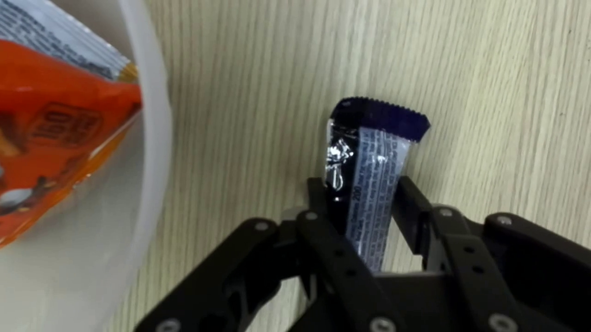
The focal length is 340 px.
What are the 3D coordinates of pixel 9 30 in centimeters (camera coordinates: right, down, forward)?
(-10.7, -4.9, 12.4)

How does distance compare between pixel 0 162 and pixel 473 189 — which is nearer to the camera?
pixel 0 162

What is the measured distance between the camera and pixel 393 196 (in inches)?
6.26

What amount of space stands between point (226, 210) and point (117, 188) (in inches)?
2.14

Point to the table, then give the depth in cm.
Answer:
[240,138], 17.0 cm

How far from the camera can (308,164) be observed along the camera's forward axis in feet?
0.569

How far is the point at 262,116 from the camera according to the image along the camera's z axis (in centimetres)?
16.9

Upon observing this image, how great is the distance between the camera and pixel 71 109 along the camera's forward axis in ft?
0.315

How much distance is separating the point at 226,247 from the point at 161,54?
104mm

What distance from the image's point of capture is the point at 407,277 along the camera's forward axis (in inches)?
3.67

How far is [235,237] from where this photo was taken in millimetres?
113

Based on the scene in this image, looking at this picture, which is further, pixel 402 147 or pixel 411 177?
pixel 411 177

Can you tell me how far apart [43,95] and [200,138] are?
8.2cm

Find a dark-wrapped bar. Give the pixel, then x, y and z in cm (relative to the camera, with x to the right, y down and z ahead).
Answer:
(369, 157), at (3.2, -0.2, 15.1)

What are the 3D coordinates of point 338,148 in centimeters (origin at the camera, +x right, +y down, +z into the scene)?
(1.8, -0.6, 15.5)

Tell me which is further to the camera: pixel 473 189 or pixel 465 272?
pixel 473 189

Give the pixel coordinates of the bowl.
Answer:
(157, 120)

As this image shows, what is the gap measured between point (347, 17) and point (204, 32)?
0.228ft

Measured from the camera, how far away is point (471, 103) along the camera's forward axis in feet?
0.572

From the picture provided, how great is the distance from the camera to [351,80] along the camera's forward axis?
0.169 metres
